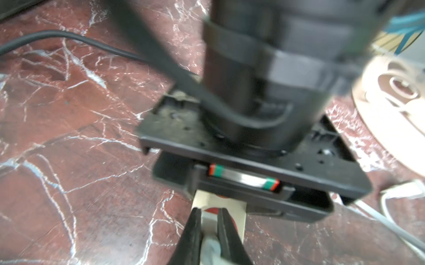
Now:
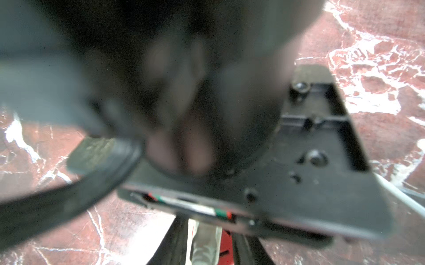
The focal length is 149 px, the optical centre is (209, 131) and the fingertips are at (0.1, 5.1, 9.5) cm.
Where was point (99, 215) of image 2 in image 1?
[75, 217]
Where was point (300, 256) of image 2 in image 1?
[278, 259]
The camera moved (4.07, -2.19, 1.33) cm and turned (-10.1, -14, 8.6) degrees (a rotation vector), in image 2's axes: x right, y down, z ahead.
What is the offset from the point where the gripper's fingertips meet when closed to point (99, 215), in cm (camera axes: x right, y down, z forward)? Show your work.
Match in image 1: (75, 217)
Lens distortion: small
With the camera's turn undone = (75, 217) rotated by (10.1, 14, -8.6) degrees = (146, 188)
Shift in x = 146 - 99 = 47 px
Pixels from centre = 146 - 209 = -63 px
Depth = (focal length * move right - pixels from centre * move ahead) / shift = (149 * 4.07 - (-63) * 1.33) / 47 = (606.43 - (-83.79)) / 47 = 690.22 / 47 = 14.7 cm
Right of the camera: about -10.8 cm
Down from the camera: about 7.8 cm
From the fingertips = (right, down, depth) - fingertips = (-10.8, 7.8, 14.7) - (0.1, 5.1, 9.5) = (-10.9, 2.7, 5.2) cm
Is that point where the fingertips would close? no
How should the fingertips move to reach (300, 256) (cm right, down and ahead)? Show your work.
Match in image 1: (278, 259)
Lens distortion: small
With the camera's turn undone = (278, 259) rotated by (10.1, 14, -8.6) degrees = (334, 221)
Shift in y = 221 - 256 = -35 px
Pixels from centre = 221 - 131 = 90 px
Depth = (focal length * move down - pixels from centre * move ahead) / shift = (149 * (-2.19) - 90 * 1.33) / (-35) = (-326.31 - 119.7) / (-35) = -446.01 / (-35) = 12.7 cm
Right of the camera: about 7.8 cm
Down from the camera: about 10.0 cm
From the fingertips = (right, down, depth) - fingertips = (7.8, 10.0, 12.7) - (0.1, 5.1, 9.5) = (7.7, 4.9, 3.2) cm
Is that point where the fingertips would close? no
